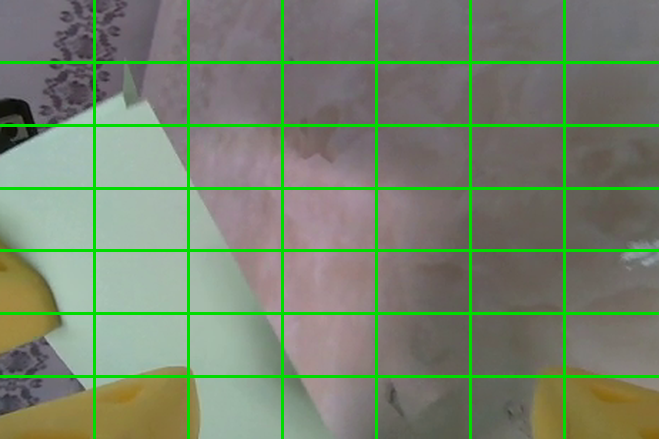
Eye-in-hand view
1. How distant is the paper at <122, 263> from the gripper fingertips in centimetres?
5.4 cm
